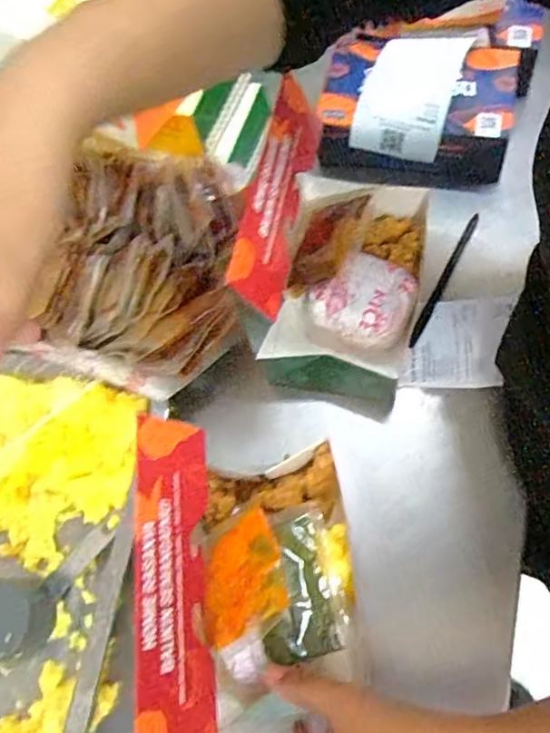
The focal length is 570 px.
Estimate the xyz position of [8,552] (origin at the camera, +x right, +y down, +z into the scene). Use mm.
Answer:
(-197, 142, 460)

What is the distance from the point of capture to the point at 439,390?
46.0cm

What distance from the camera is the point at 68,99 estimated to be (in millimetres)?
242

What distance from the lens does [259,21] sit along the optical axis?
0.948 feet

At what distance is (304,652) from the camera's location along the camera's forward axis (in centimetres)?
35.9

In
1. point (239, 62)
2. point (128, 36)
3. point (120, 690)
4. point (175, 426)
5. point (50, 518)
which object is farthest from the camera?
point (50, 518)

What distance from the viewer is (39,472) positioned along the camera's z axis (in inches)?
17.91

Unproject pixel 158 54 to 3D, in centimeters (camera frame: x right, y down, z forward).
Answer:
(-5.0, -14.1, 26.4)

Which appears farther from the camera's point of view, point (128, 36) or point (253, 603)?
point (253, 603)

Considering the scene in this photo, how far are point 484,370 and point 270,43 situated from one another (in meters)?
0.286

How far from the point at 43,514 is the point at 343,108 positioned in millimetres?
428

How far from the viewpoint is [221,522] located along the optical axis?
41.7cm

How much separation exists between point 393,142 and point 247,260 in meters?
0.248

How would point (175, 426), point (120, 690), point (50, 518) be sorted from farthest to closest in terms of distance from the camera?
point (50, 518), point (120, 690), point (175, 426)

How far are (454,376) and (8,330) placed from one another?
325 millimetres

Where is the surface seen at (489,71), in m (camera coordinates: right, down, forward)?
(0.201, -0.271, 0.496)

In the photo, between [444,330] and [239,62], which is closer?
[239,62]

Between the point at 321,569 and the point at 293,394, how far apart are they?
150 millimetres

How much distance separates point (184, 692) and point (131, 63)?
0.292m

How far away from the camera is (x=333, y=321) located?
45.8 cm

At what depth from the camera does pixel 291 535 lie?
39.1 centimetres

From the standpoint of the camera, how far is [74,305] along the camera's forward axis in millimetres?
483
